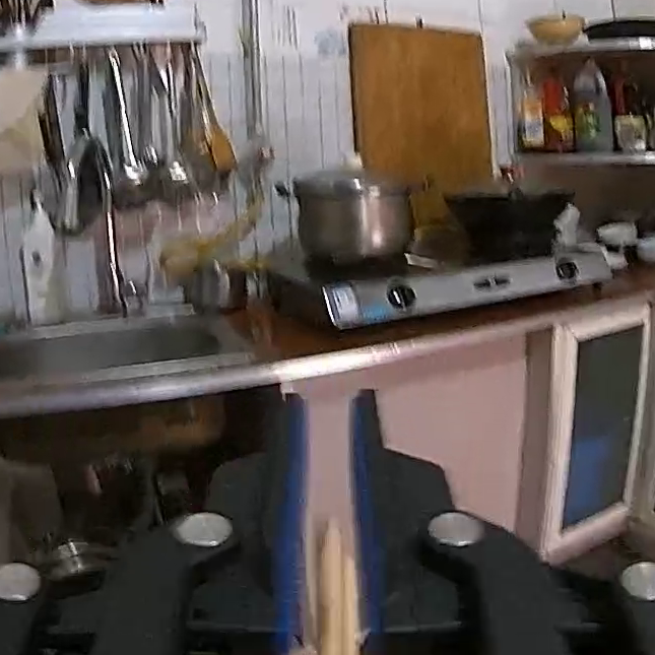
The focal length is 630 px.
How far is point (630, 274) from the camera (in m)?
1.479
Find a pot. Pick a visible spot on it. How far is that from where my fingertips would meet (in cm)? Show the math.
Where the fingertips would meet: at (329, 417), depth ≈ 12.9 cm
Pot: at (352, 213), depth ≈ 120.5 cm
Ahead = object depth - fingertip depth = 120.5 - 12.9 = 107.6 cm
Right of the fingertips ≈ 5.4 cm
Down from the fingertips ≈ -9.7 cm
Distance = √(ahead² + right² + down²) = √(107.6² + 5.4² + (-9.7)²) = 108.2 cm
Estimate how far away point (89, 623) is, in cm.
6.1
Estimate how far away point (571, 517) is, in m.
1.302
